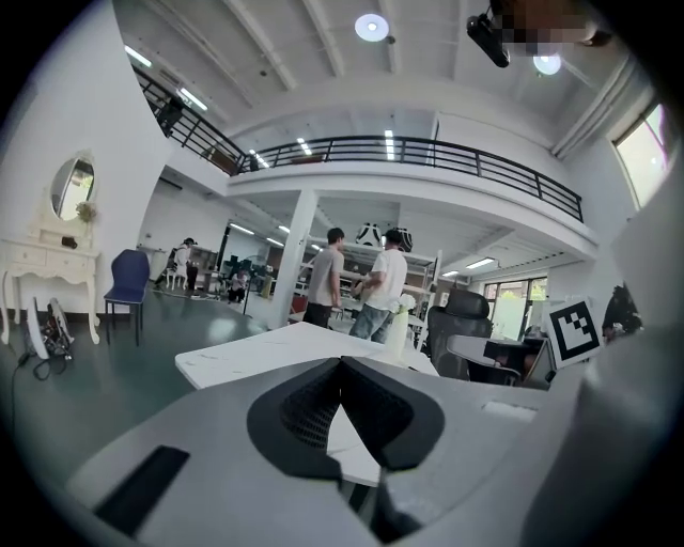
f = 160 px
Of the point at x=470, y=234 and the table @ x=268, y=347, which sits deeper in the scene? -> The point at x=470, y=234
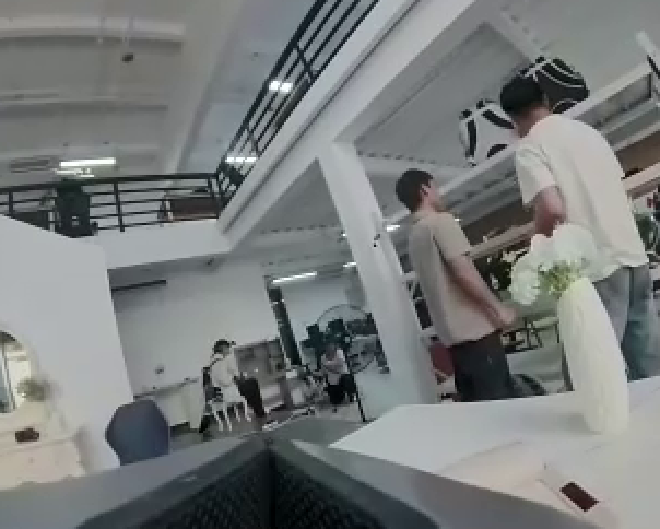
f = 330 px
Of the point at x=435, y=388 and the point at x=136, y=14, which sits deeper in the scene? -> The point at x=136, y=14
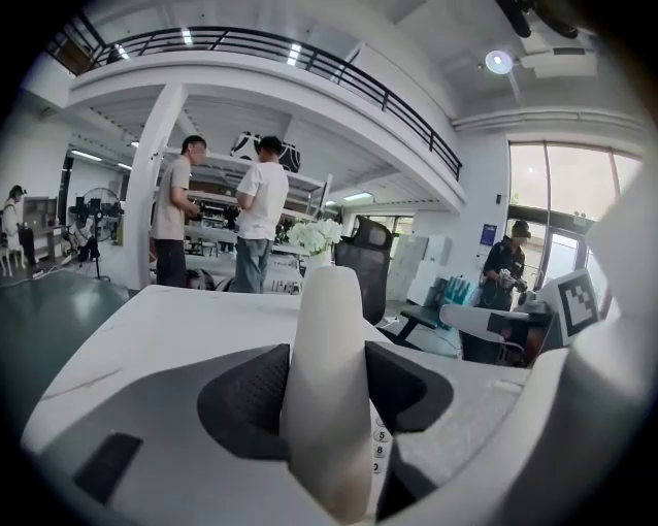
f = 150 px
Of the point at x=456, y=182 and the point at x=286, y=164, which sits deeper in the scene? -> The point at x=456, y=182
